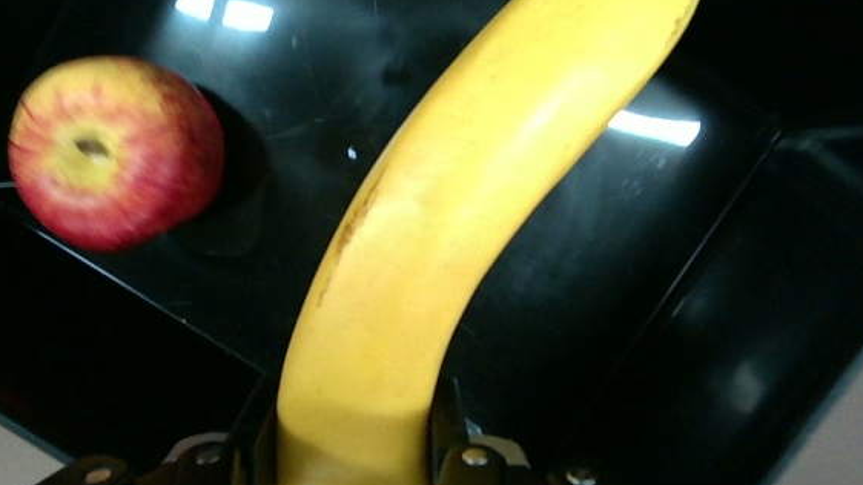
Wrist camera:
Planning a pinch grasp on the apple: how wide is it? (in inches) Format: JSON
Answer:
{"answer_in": 2.9}
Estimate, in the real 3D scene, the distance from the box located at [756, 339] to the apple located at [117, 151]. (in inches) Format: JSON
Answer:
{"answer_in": 8.9}
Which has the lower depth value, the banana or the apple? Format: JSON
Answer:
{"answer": "banana"}
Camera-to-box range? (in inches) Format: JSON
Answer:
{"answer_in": 7.8}
